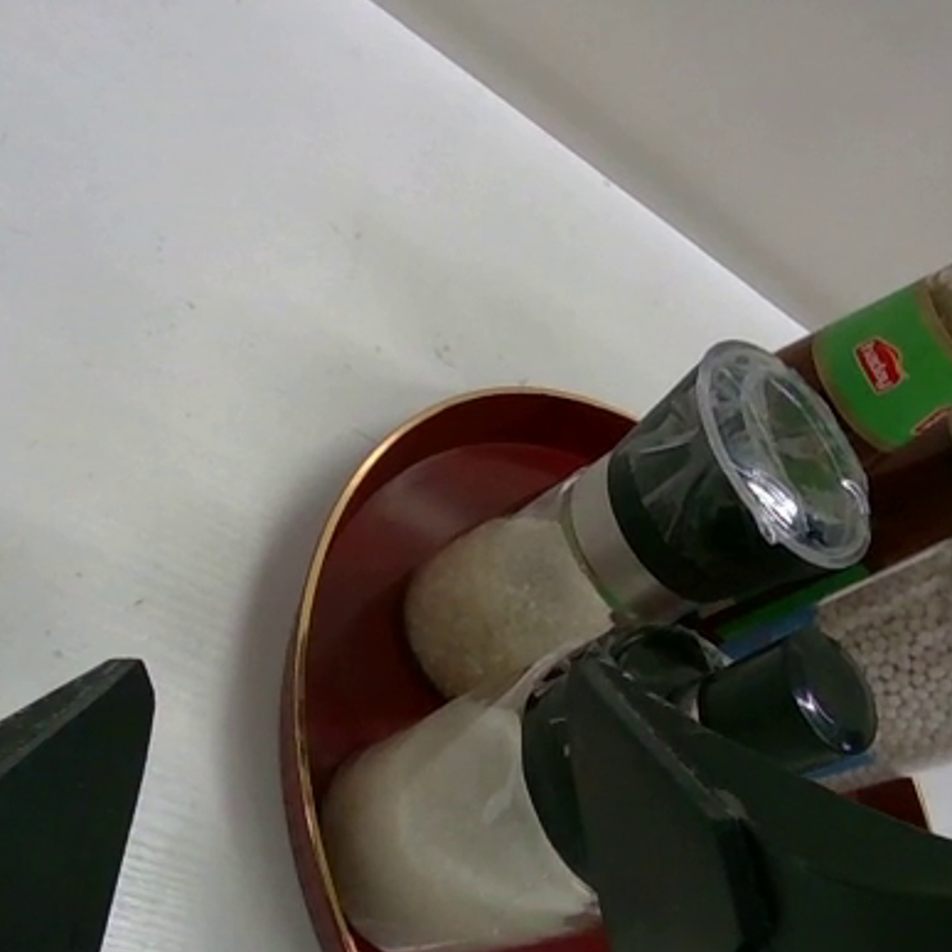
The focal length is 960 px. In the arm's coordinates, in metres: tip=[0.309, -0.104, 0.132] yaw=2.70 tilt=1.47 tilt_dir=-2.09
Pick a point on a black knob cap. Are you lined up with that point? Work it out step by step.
Black knob cap: pixel (793, 702)
Where the gripper would land if lowered straight down: (89, 859)
Offset right in the image ≈ 0.078 m
Offset up in the image ≈ 0.007 m
Image right, in the arm's axes = (cos(yaw), sin(yaw)) = (cos(2.70), sin(2.70)) = (-0.904, 0.427)
Image up, in the arm's axes = (-sin(yaw), cos(yaw)) = (-0.427, -0.904)
Move = offset right · image right + offset up · image up = 0.078 · (-0.904, 0.427) + 0.007 · (-0.427, -0.904) = (-0.074, 0.027) m
Goal = tip + move = (0.309, -0.104) + (-0.074, 0.027) = (0.235, -0.077) m
Length of the move = √((-0.074)² + 0.027²) = 0.079 m
Lined up (within 0.02 m)? 0.079 ≥ 0.02, so no
